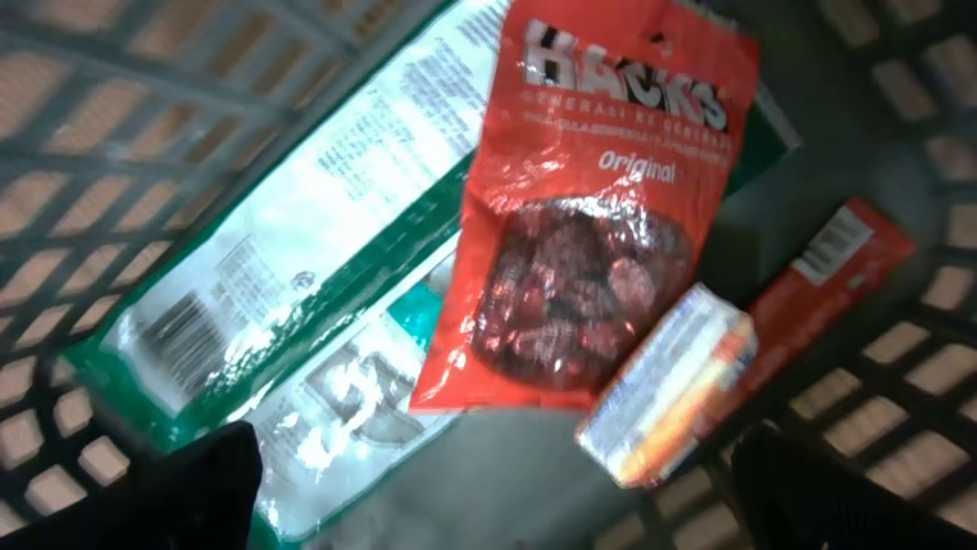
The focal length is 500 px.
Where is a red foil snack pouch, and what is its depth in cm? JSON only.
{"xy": [626, 84], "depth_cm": 16.7}
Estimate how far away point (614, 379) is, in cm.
18.7
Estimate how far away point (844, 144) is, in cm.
20.0
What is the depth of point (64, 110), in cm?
12.2
